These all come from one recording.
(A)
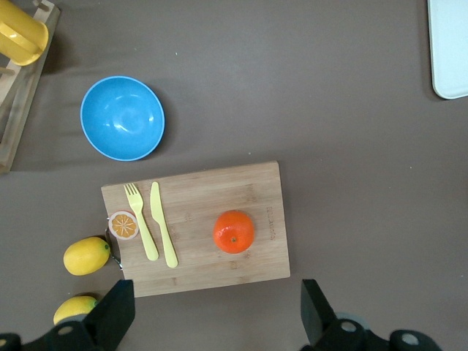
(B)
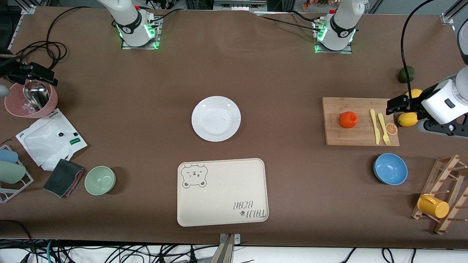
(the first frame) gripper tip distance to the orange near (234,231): 12.6 inches
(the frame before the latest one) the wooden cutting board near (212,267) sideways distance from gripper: left by 1.5 inches
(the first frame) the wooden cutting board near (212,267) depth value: 22.1 inches
